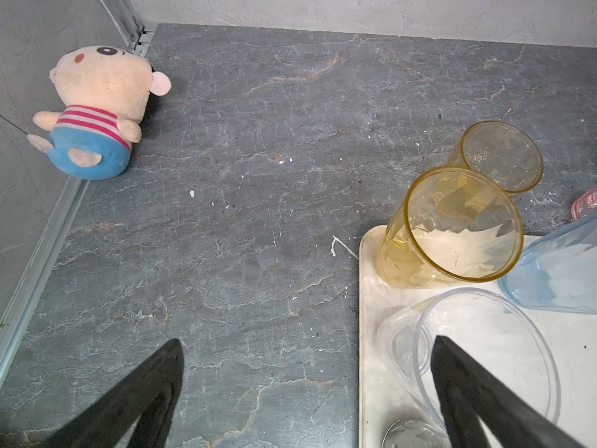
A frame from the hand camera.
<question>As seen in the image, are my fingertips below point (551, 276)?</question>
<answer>Yes.</answer>
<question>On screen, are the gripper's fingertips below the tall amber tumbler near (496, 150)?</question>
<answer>Yes.</answer>
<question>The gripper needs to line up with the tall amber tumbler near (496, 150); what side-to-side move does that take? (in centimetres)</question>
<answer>Probably 22.0 centimetres right.</answer>
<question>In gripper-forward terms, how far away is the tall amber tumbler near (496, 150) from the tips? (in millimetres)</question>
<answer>224 millimetres along the approach axis.</answer>
